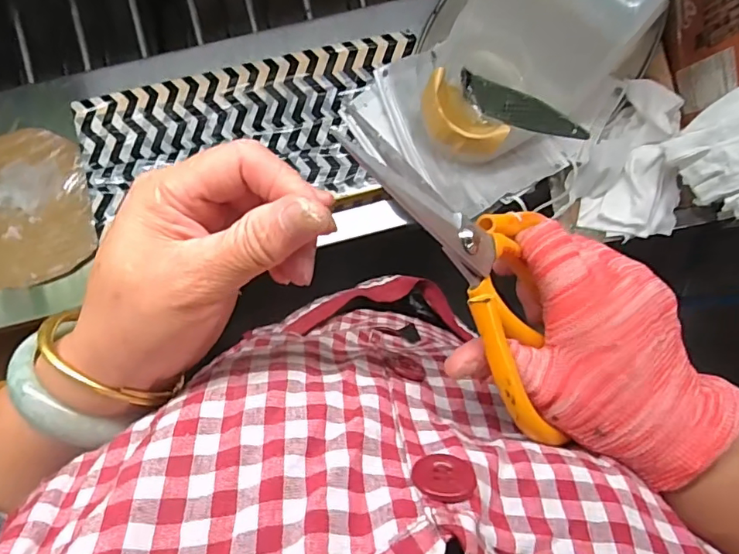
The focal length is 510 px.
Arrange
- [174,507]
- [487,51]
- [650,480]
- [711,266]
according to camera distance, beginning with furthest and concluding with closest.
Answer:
[711,266] → [487,51] → [650,480] → [174,507]

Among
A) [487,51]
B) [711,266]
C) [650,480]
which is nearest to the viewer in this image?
[650,480]

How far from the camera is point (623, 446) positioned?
0.741 ft

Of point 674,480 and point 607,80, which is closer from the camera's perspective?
point 674,480

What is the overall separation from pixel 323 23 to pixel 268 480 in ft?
1.67

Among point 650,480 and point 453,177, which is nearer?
point 650,480

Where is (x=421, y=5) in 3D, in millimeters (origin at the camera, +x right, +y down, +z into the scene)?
(56, -294, 547)

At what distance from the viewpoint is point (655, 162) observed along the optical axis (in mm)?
504

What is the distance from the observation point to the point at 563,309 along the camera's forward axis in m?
0.23

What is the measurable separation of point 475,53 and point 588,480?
0.38 m

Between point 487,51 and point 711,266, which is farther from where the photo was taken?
point 711,266

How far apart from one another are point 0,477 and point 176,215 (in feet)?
0.49

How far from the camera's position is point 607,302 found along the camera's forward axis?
22.1cm

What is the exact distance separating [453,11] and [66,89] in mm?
410

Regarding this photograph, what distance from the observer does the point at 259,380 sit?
0.22m

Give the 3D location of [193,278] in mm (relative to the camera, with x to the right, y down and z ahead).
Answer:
(-62, 1, 177)

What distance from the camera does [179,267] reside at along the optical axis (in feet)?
0.58

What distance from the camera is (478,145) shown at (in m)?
0.45

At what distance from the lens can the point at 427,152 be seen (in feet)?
1.60

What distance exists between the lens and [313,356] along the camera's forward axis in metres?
0.25

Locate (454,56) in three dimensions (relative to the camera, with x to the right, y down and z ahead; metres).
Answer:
(0.079, -0.205, 0.471)

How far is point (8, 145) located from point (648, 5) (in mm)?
588

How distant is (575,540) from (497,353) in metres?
0.07
